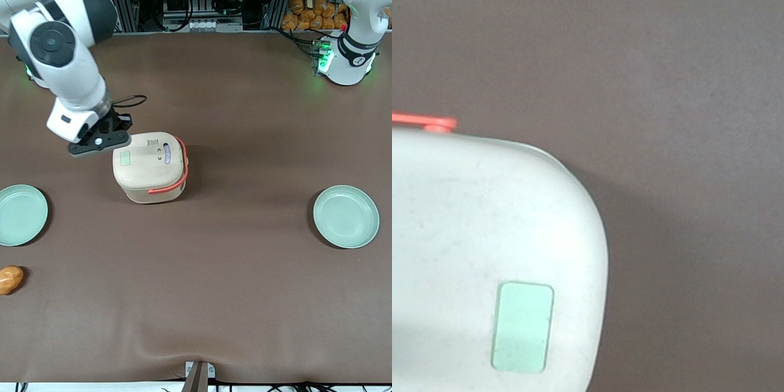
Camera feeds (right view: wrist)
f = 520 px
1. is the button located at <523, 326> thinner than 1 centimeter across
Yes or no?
No.
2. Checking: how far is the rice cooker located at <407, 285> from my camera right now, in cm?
23.7 centimeters.
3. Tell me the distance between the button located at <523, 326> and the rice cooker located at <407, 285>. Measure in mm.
56 millimeters.
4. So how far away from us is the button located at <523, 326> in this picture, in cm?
24.3 centimeters.
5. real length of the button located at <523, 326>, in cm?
4.5 centimeters.
